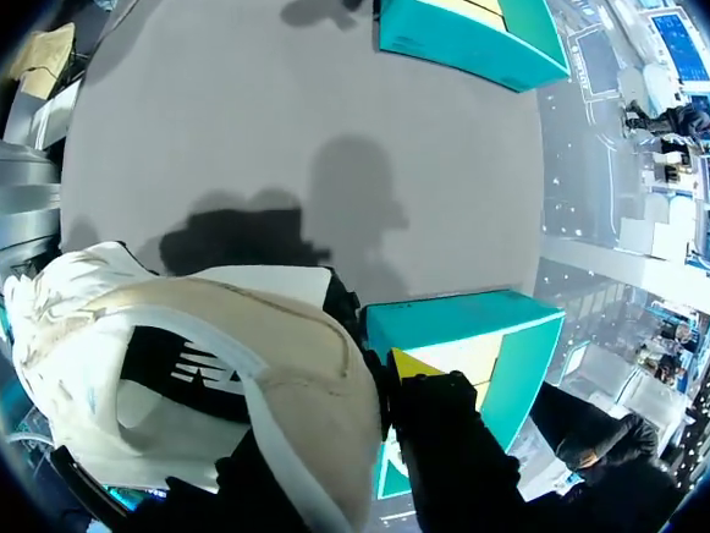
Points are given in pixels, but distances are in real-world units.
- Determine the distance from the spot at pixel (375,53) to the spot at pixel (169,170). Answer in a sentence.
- Going straight from the spot at pixel (375,53) to the spot at pixel (169,170) covers 35.8cm.
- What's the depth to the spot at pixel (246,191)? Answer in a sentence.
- Measured from the camera, the spot at pixel (246,191) is 32.1cm away.
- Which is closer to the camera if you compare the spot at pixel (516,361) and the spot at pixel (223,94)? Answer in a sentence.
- Between the spot at pixel (516,361) and the spot at pixel (223,94), the one more in the foreground is the spot at pixel (223,94).
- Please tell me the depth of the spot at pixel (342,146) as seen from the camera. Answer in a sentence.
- From the viewpoint of this photo, the spot at pixel (342,146) is 33.1cm away.
